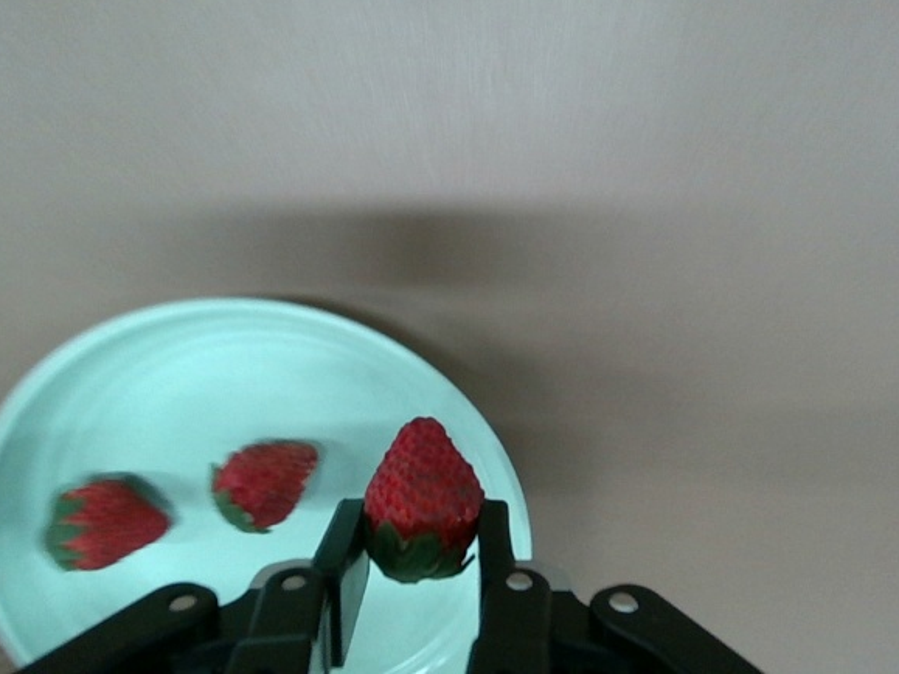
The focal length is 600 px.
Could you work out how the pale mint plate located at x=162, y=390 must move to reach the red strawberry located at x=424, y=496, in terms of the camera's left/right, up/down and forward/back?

Right 9.9 cm, down 1.5 cm, back 7.3 cm.

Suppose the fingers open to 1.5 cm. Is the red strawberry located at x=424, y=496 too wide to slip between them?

Yes.

